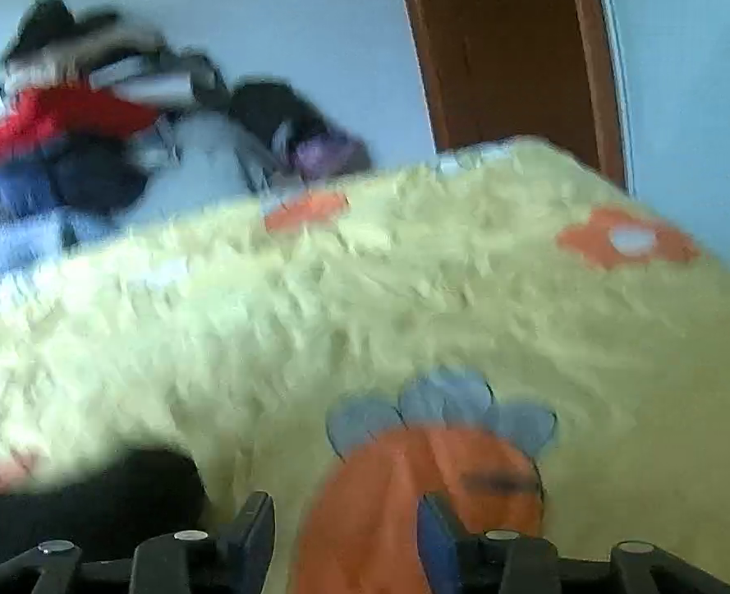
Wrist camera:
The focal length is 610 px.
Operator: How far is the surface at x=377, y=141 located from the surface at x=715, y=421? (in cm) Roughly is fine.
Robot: 242
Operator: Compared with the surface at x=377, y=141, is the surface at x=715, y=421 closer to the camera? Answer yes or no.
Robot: Yes.
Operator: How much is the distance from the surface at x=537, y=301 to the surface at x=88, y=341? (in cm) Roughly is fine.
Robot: 35
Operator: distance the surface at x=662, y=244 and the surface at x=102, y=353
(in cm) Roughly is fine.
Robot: 41
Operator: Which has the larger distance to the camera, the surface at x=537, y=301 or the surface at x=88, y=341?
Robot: surface at x=88, y=341
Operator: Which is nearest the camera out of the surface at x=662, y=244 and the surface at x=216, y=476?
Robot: surface at x=216, y=476
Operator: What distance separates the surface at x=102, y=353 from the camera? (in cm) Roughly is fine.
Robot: 43
